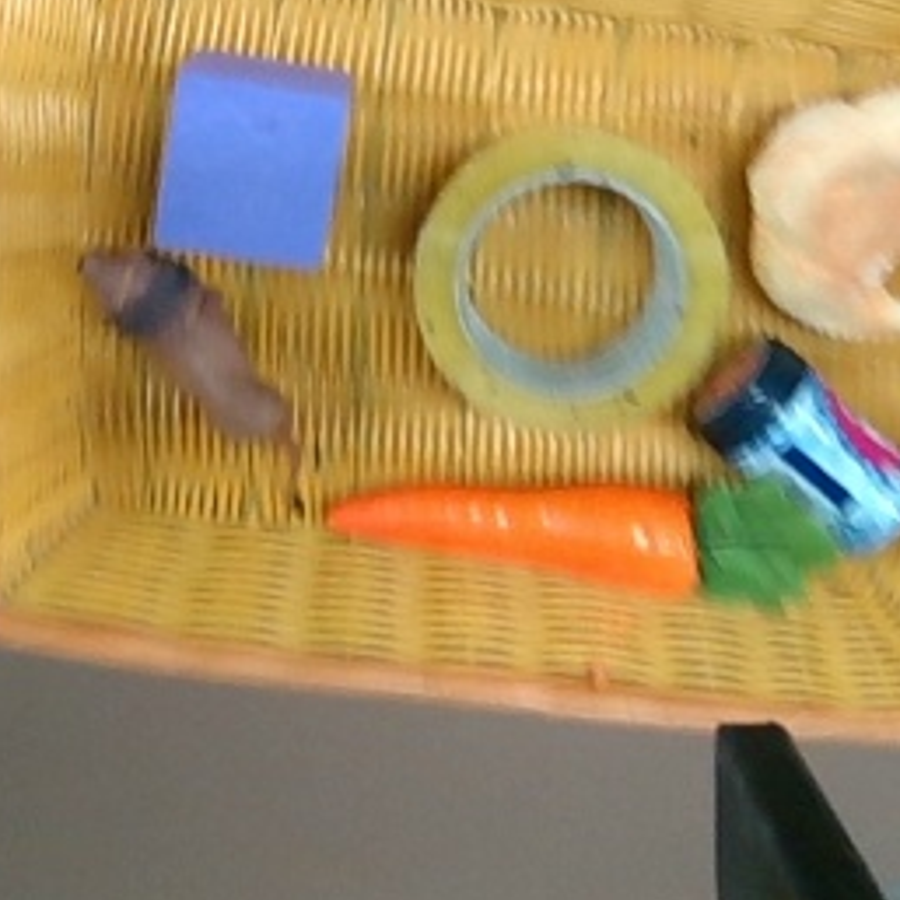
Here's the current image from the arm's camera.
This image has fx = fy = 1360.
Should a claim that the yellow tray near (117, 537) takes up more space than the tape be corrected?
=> No
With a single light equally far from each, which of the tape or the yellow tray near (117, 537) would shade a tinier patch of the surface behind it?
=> The tape
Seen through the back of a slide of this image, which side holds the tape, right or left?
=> Left
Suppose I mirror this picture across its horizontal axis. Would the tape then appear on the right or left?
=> Right
